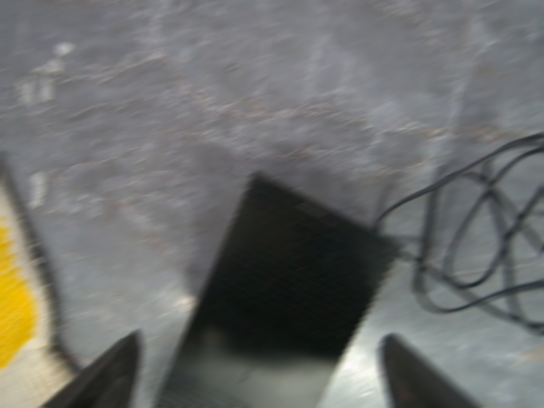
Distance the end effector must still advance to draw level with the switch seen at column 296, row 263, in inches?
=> I'd say 0.8 inches.
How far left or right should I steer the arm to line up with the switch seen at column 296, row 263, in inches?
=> Roughly 0.7 inches to the right.
